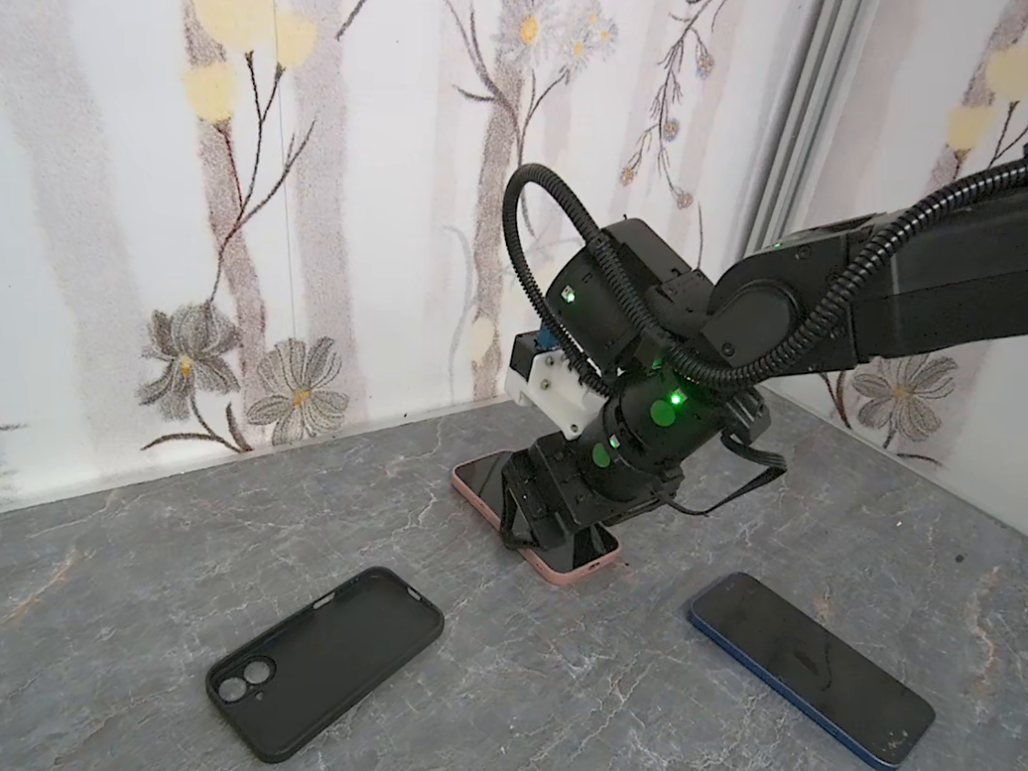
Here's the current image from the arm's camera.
Question: If the arm was aimed at the blue phone at (x=845, y=694) but stopped at the pink-cased phone at (x=555, y=578), on which side of its target did it miss, right or left?
a) right
b) left
Answer: b) left

Question: The arm sets a ruler down so it separates the pink-cased phone at (x=555, y=578) from the blue phone at (x=845, y=694). Which side of the ruler is the pink-cased phone at (x=555, y=578) on in the image, left or right?
a) right
b) left
Answer: b) left

